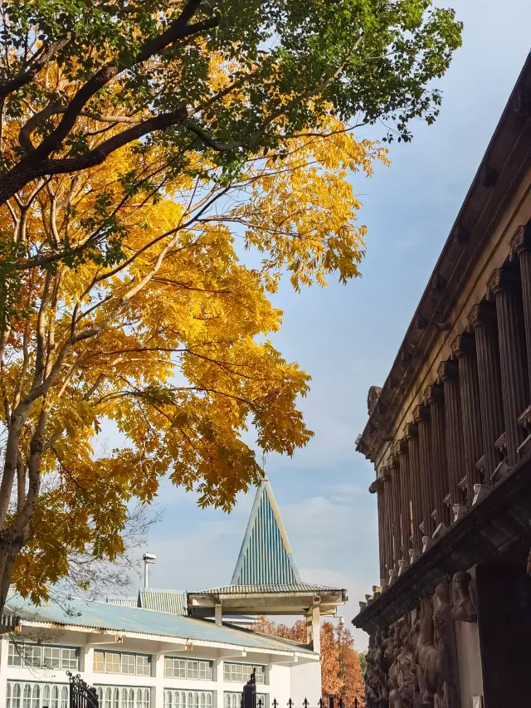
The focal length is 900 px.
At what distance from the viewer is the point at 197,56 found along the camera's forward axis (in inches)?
442

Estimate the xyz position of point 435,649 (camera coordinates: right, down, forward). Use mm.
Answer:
(3426, 5965, 18141)

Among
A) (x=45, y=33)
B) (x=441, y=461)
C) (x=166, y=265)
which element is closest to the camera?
(x=45, y=33)

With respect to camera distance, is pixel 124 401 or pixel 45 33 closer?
pixel 45 33

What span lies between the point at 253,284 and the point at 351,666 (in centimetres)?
6861

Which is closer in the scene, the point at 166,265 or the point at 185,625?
the point at 166,265

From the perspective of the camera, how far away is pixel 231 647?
34.6 meters

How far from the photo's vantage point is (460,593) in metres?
16.0

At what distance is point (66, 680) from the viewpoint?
93.8 feet

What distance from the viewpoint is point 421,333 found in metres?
21.0

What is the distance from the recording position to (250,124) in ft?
36.9

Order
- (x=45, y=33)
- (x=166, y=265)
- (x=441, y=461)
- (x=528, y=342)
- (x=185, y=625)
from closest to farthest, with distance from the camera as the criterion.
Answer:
(x=45, y=33)
(x=528, y=342)
(x=166, y=265)
(x=441, y=461)
(x=185, y=625)

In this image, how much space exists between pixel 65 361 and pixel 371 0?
7913mm

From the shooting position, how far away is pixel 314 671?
43156mm

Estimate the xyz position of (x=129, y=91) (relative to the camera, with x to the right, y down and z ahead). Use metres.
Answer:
(-1.89, -3.66, 12.53)

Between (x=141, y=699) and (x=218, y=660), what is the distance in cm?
501

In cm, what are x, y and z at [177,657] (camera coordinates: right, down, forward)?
(-334, 1148, 3397)

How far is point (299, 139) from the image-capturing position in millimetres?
16328

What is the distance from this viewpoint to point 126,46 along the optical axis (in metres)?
9.89

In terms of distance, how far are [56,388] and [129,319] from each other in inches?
82.0

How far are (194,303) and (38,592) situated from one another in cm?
585

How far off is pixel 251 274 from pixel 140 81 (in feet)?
22.3

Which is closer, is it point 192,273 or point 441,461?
point 192,273
